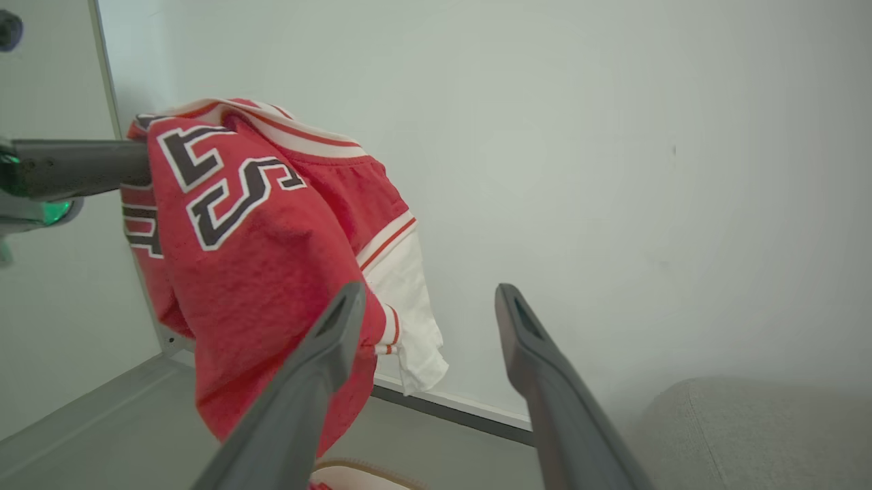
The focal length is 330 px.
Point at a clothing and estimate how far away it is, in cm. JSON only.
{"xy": [268, 220], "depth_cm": 15.4}
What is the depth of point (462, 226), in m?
0.589
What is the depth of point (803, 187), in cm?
39.7
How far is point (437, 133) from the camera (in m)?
0.549
